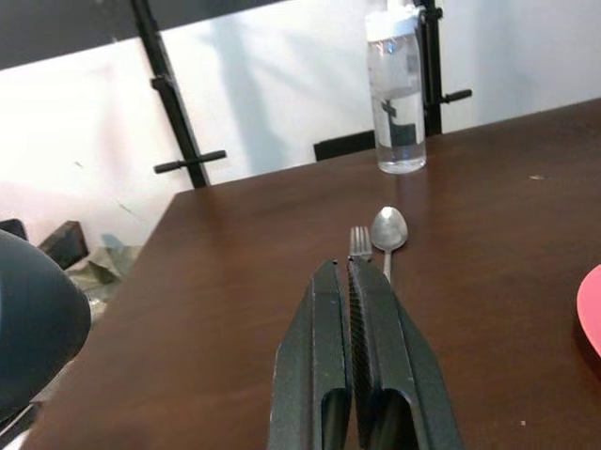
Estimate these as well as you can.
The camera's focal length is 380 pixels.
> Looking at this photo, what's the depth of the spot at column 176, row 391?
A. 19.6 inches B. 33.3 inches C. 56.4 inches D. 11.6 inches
D
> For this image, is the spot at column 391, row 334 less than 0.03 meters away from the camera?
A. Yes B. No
B
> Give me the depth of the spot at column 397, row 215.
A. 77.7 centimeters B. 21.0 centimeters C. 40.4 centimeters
C
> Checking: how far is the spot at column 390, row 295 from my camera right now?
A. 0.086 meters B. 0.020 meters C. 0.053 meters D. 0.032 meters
A
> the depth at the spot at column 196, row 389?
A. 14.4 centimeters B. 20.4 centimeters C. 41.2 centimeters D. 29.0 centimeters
D
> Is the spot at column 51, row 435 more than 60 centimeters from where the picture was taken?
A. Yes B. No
B
